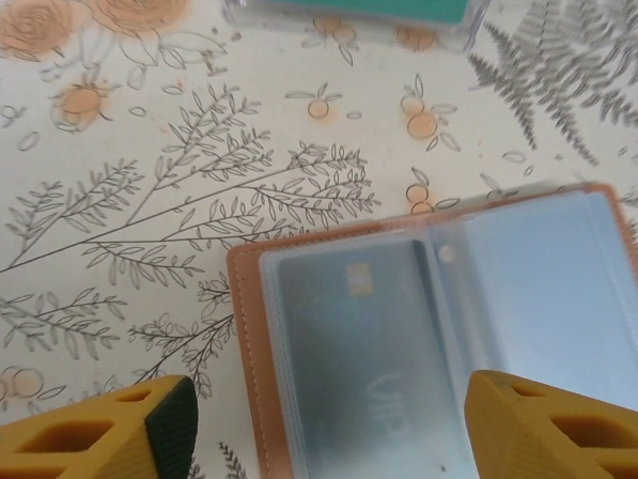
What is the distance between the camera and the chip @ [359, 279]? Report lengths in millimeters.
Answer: The depth of the chip @ [359, 279] is 149 millimeters.
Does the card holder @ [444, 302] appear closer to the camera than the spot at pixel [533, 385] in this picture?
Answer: No
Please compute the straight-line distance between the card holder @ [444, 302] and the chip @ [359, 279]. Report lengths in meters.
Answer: distance from the card holder @ [444, 302] to the chip @ [359, 279] is roughly 0.032 meters
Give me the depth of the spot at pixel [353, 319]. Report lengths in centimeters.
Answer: The distance from the camera to the spot at pixel [353, 319] is 14.4 centimeters.
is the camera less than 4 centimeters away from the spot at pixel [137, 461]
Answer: No
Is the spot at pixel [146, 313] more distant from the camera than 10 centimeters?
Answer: Yes
